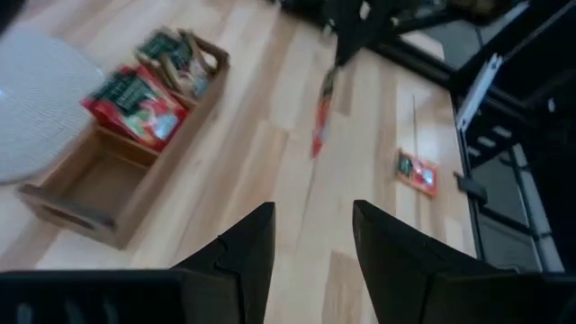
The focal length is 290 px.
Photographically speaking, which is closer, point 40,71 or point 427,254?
point 427,254

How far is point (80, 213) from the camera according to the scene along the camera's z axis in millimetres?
214

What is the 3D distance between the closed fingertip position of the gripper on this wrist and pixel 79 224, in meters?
0.226

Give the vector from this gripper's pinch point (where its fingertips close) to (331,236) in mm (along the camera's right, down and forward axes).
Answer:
(41, 68, 246)

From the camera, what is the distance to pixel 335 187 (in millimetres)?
395

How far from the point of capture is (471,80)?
0.623m

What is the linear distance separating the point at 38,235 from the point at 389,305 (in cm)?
30.1

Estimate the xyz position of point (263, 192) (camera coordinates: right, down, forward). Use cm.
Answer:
(-3.2, 3.3, 35.2)

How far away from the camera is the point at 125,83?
0.270 m

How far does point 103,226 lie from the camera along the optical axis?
22.0cm

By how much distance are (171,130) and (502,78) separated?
2.504ft

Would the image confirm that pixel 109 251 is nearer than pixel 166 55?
Yes

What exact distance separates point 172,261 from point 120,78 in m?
0.180

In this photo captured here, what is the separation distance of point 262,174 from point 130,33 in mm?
270

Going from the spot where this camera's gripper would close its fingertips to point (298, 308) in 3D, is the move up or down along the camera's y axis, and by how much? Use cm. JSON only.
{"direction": "down", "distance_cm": 12.9}

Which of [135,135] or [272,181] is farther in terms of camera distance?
[272,181]

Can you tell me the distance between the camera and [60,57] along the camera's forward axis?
13.11 inches

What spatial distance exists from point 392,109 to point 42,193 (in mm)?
506

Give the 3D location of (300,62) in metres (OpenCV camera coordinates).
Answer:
(0.018, -0.176, 0.502)

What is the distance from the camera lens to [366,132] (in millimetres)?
474

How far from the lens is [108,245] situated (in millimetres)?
263

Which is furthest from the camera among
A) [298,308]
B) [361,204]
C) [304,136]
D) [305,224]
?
[304,136]

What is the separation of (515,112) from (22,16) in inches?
35.83

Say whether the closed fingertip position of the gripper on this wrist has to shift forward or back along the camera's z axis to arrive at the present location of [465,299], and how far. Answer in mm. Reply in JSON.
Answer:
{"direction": "back", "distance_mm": 62}

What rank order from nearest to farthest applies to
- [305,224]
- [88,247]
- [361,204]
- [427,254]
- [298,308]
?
[427,254]
[361,204]
[88,247]
[298,308]
[305,224]

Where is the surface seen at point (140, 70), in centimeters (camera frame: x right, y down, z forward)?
(-14.5, -9.2, 28.3)

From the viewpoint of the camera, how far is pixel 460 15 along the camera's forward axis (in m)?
0.240
